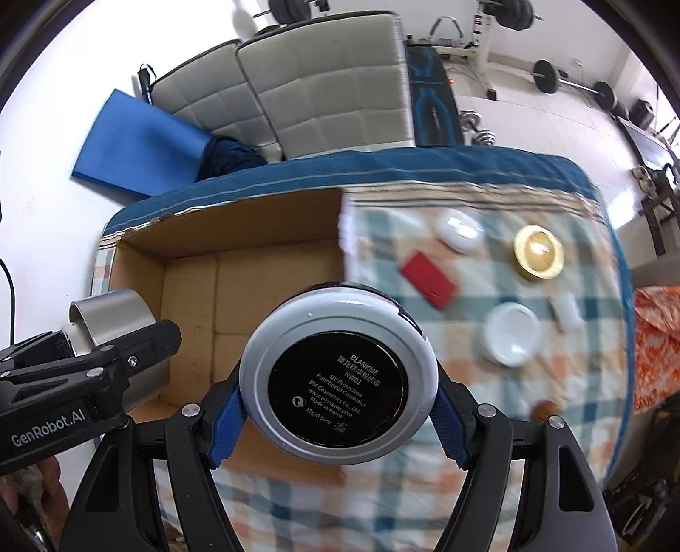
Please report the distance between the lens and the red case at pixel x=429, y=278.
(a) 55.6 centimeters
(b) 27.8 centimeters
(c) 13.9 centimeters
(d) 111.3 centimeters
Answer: b
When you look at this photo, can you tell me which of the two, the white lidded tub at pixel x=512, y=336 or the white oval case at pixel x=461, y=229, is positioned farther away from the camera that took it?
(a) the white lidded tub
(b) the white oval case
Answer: b
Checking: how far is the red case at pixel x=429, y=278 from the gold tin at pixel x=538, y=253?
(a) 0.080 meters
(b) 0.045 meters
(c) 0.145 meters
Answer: c
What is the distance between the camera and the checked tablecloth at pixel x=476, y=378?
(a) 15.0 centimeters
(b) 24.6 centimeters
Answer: b
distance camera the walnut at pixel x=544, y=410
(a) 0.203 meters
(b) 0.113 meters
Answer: a
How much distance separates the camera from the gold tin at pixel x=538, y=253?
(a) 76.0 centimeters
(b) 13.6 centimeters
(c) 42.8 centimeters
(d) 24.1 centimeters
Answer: d
